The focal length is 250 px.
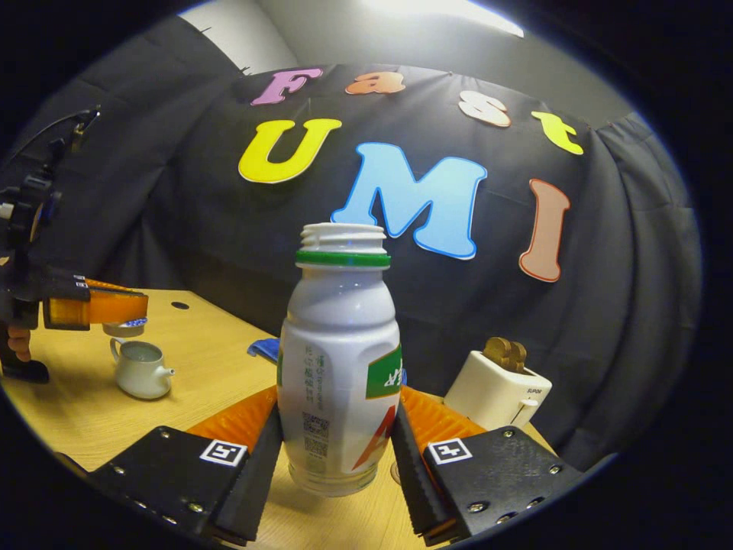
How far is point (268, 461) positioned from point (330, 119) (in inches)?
34.02

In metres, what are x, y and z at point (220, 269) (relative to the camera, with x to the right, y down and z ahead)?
(-0.434, -0.022, 0.633)

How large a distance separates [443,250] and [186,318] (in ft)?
2.235

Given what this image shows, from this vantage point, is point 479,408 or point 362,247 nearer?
point 362,247

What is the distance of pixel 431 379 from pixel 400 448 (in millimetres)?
512

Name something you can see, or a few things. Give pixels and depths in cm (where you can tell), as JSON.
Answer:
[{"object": "white uncapped water bottle", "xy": [340, 367]}, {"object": "teapot lid", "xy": [123, 328]}, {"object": "open white teapot", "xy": [141, 370], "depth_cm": 17.7}]

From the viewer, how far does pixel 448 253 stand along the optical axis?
53.2 cm

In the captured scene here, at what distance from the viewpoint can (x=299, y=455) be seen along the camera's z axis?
0.296 ft

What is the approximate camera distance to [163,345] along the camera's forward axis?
0.333m

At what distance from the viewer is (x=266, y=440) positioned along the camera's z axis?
0.236ft

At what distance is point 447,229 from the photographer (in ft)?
1.758

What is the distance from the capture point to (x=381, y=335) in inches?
3.38

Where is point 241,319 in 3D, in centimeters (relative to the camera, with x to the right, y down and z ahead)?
(-37.6, 15.5, 65.7)

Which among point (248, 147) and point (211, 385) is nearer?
point (211, 385)

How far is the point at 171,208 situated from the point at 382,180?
30.92 inches

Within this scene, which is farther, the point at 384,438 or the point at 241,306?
the point at 241,306

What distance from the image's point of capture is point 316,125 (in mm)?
626

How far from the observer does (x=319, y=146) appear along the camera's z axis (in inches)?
23.98
